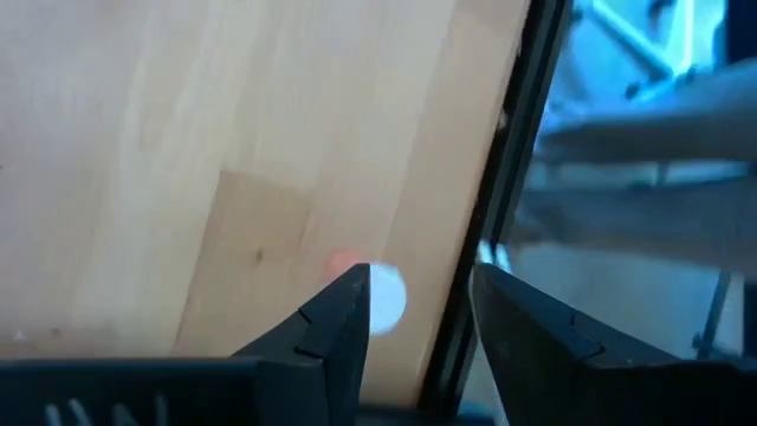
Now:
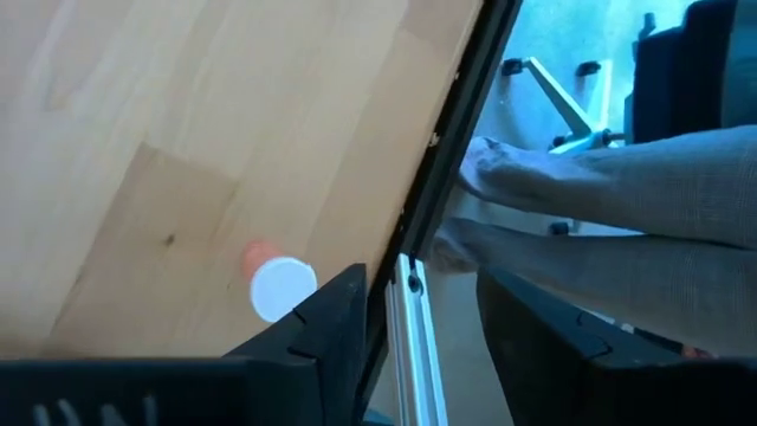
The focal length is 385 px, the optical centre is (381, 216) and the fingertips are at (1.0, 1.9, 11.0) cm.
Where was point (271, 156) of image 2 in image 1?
[341, 164]
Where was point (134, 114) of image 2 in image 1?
[212, 143]
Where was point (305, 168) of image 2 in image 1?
[376, 171]
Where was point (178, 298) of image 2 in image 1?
[273, 309]
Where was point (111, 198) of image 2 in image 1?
[205, 224]
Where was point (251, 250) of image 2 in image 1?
[334, 258]
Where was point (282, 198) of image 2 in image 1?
[357, 203]
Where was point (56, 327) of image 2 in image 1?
[176, 342]
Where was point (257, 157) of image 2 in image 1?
[328, 167]
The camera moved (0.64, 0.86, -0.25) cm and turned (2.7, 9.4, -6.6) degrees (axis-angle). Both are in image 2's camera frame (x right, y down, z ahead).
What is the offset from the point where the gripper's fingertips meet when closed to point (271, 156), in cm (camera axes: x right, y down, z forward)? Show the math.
Match in image 1: (341, 164)
Lens distortion: small
Without the rotation = (341, 164) rotated by (-2.7, -9.4, 6.6) degrees = (281, 173)
Parallax in y = 173 − 156 = 17 px
Pixels from centre = 173 − 216 = -43 px
Depth = (focal length × move down − pixels from centre × move ahead) ÷ parallax = (385 × 0.86 − (-43) × (-0.25)) ÷ 17 = (331.1 − 10.75) ÷ 17 = 320.35 ÷ 17 = 18.8 cm
Right of the camera = (x − centre x) × depth ÷ focal length = (271 − 381) × 18.8 ÷ 385 = -5.4 cm
Down from the camera = (y − centre y) × depth ÷ focal length = (156 − 216) × 18.8 ÷ 385 = -2.9 cm
Offset = (right, down, depth) − fingertips = (-5.4, -2.9, 18.8) − (1.0, 1.9, 11.0) = (-6.4, -4.8, 7.8) cm
Would the fingertips close on that exact spot? no
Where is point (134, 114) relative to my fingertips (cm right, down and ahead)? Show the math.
Match in image 1: (212, 143)
Lens distortion: small
Without the rotation = (212, 143) rotated by (-2.7, -9.4, 6.6) degrees = (142, 132)
Parallax in y = 132 − 114 = 18 px
Pixels from centre = 132 − 216 = -84 px
Depth = (focal length × move down − pixels from centre × move ahead) ÷ parallax = (385 × 0.86 − (-84) × (-0.25)) ÷ 18 = (331.1 − 21) ÷ 18 = 310.1 ÷ 18 = 17.2 cm
Right of the camera ≈ -11.2 cm
Down from the camera ≈ -4.6 cm
Offset = (right, down, depth) − fingertips = (-11.2, -4.6, 17.2) − (1.0, 1.9, 11.0) = (-12.2, -6.5, 6.2) cm
Would the fingertips close on that exact spot? no
